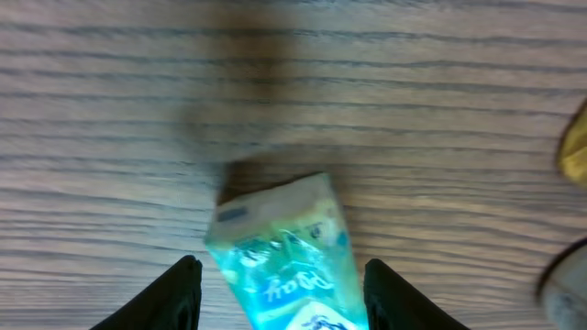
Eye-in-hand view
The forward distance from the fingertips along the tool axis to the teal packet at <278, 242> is 0.9 cm.
